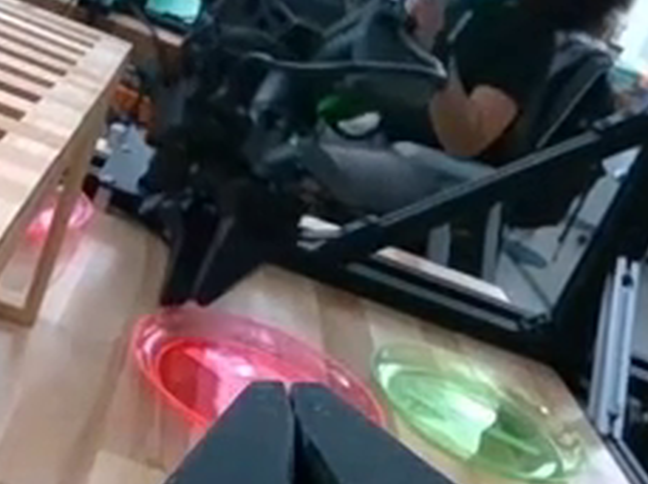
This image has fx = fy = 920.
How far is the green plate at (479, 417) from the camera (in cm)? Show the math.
Physical span ≈ 16.1 cm
Opposite edges: (373, 359), (576, 472)
Apparent span = √((576 − 373)² + (472 − 359)²) = 232 px
Depth = focal length × physical span ÷ apparent span = 920 × 16.1 ÷ 232 = 63.8 cm
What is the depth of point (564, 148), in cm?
76.3
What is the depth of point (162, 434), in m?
0.493
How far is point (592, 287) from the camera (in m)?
0.814
